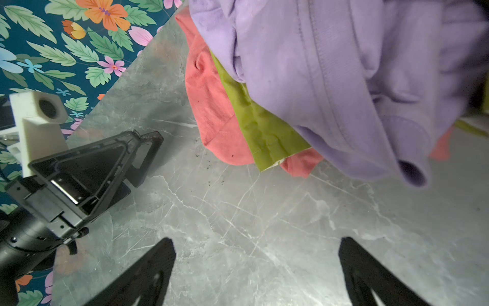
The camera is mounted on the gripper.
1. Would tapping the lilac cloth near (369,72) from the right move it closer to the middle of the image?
yes
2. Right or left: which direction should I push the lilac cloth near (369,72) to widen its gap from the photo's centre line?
right
